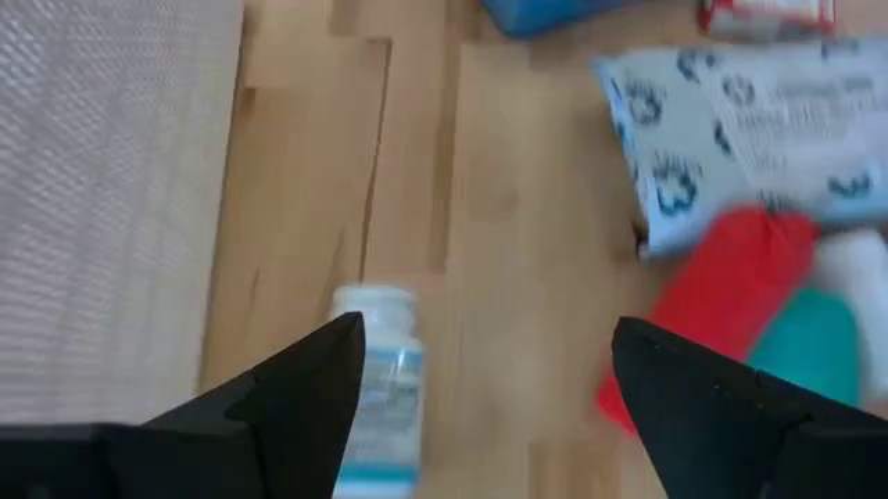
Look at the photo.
Input: Tell me whether the teal roll is left or right of the end effector.
Output: For alignment with the teal roll, the direction of travel is right.
Input: How far must I push the gripper forward so the fingertips line up with the small white pill bottle, in millimeters?
Output: The along-axis distance from the fingertips to the small white pill bottle works out to 46 mm.
Input: Looking at the gripper, is the small white pill bottle off to its left or its right?
Output: In this image, the small white pill bottle sits on the gripper's left.
Input: How far away along the pointing direction is the teal roll from the gripper fingertips, in millimeters?
Output: The along-axis distance from the fingertips to the teal roll works out to 68 mm.
